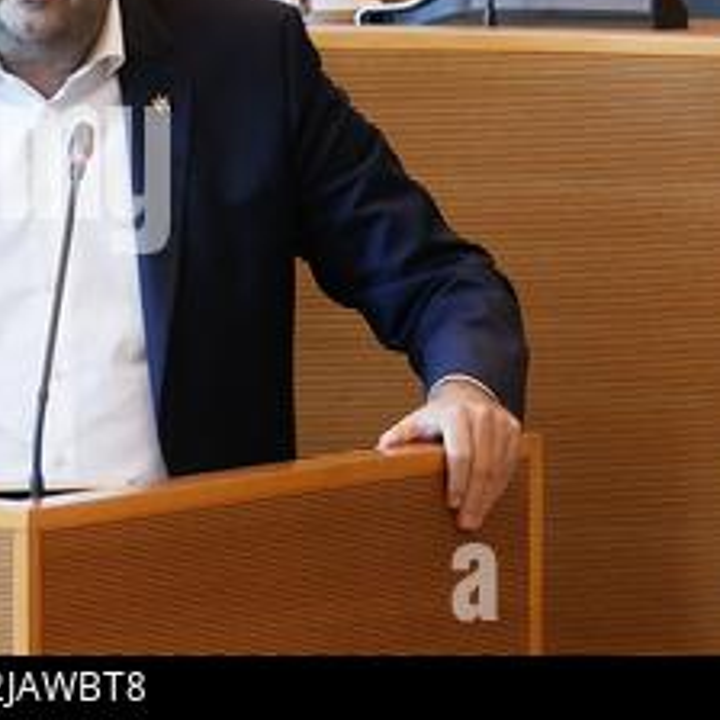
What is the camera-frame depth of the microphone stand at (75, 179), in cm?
559.2
